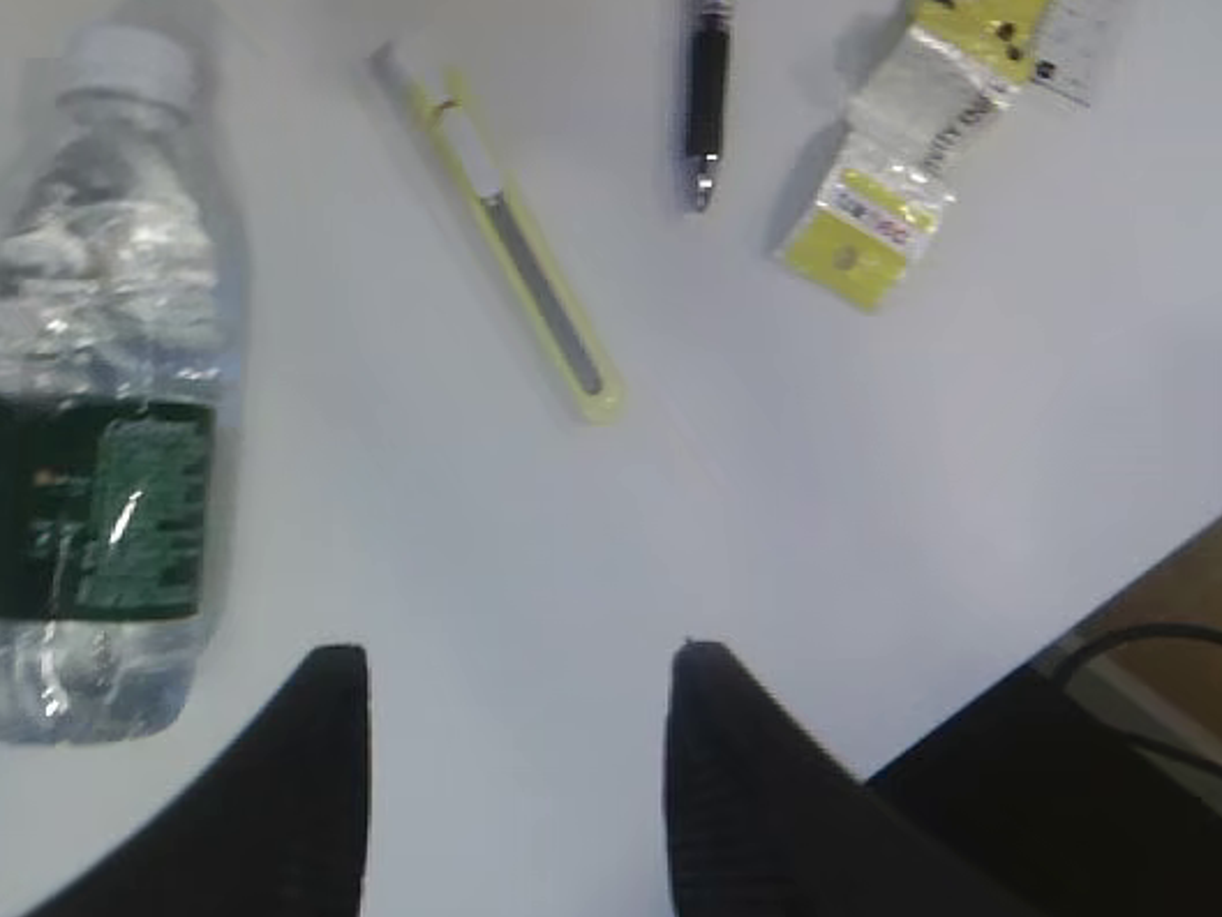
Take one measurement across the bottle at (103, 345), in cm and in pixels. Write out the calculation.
Actual span ≈ 18.0 cm
Edge pixels: (67, 742), (132, 29)
Span in pixels = sqrt((132 - 67)^2 + (742 - 29)^2) = 716 px
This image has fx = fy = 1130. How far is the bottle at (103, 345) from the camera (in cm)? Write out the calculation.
Distance from the camera = focal length * actual span / span in pixels = 1130 * 18.0 / 716 = 28.4 cm
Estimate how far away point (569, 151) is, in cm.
34.9
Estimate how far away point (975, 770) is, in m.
0.665
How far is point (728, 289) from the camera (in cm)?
35.3
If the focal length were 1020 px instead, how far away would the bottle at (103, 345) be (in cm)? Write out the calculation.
Distance from the camera = focal length * actual span / span in pixels = 1020 * 18.0 / 716 = 25.6 cm
